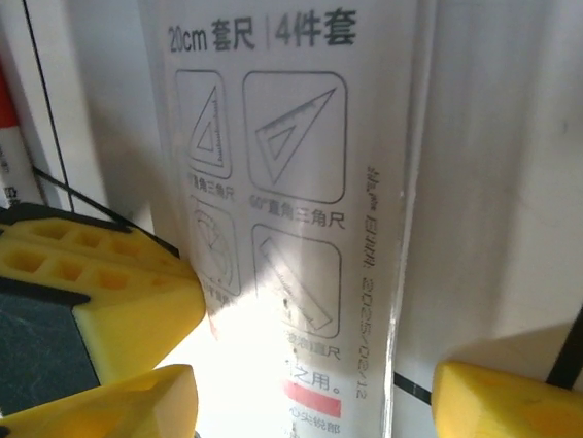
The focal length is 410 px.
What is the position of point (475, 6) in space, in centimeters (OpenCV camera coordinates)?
(2.8, -3.2, 6.1)

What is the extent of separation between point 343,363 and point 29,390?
8.8 centimetres

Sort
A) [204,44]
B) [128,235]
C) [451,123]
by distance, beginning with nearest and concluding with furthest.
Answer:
[451,123]
[204,44]
[128,235]

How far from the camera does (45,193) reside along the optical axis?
210 millimetres

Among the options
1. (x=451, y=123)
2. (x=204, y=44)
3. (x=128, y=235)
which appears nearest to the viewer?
(x=451, y=123)

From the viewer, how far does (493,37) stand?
0.061 m

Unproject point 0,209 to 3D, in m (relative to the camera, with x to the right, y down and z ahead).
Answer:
(-0.099, -0.003, 0.141)

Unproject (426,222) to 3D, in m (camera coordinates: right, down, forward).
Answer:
(0.026, 0.001, 0.077)

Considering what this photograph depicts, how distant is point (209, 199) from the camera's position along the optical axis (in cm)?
10.8

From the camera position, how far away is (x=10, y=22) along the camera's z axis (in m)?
0.170

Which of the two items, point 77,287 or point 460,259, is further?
point 77,287

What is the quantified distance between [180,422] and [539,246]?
3.01 inches

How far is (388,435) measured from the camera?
0.337ft

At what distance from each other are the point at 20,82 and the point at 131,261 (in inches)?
4.43

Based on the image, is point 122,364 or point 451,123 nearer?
point 451,123

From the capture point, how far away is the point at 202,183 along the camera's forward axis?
109 mm

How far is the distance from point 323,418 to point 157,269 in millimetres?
69

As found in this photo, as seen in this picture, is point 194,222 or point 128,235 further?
point 128,235

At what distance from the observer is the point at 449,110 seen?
68 mm

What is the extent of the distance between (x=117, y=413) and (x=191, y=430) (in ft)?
0.083

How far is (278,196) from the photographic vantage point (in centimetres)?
9.1

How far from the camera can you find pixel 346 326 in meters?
0.091
